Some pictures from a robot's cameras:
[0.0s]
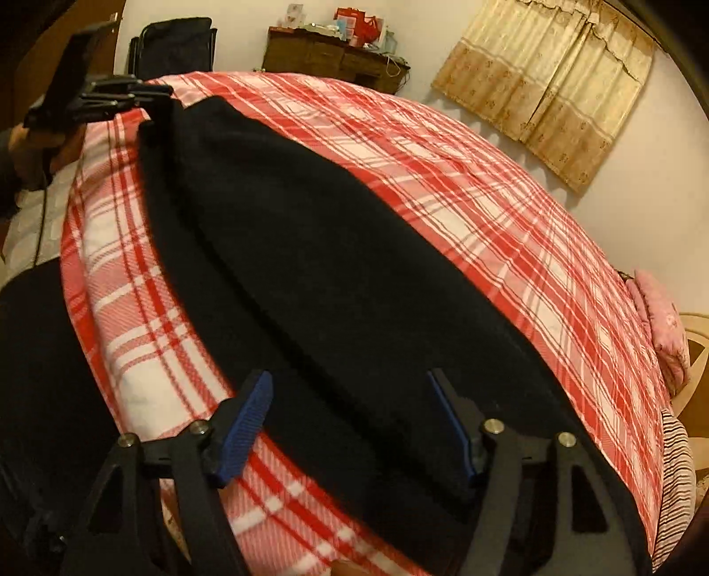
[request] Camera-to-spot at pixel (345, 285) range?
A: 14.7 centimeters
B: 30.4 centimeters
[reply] A
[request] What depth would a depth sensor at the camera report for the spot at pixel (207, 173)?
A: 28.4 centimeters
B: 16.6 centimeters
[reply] B
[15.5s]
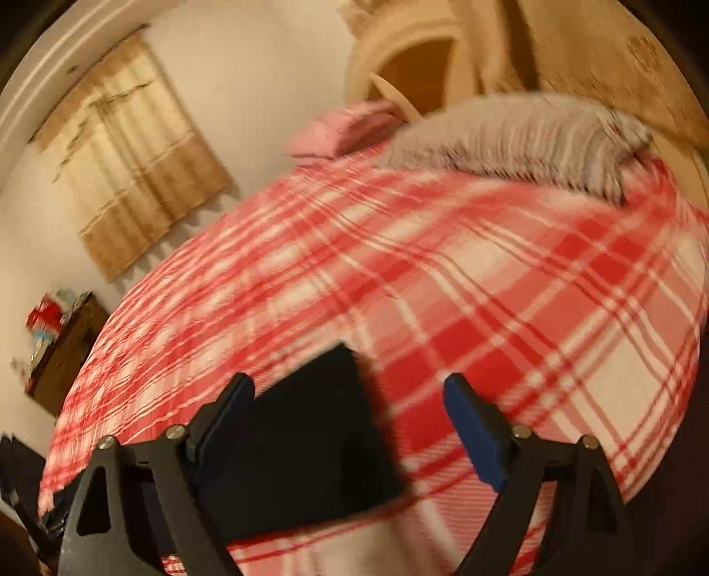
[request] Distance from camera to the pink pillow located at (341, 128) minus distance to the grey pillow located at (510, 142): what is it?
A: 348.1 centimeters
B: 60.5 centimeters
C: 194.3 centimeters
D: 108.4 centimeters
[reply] B
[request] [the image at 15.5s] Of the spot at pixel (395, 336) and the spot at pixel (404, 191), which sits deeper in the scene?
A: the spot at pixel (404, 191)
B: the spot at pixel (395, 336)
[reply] A
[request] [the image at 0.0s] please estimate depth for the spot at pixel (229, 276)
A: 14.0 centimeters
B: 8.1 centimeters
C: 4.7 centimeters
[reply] A
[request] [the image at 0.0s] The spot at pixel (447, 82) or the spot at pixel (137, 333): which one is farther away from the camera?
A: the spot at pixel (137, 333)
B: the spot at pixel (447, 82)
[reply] B
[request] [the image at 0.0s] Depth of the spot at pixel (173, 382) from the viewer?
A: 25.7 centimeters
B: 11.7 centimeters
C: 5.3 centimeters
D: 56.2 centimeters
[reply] B
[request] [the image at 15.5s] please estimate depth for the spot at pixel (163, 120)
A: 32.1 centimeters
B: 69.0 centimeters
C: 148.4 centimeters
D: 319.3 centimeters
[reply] C
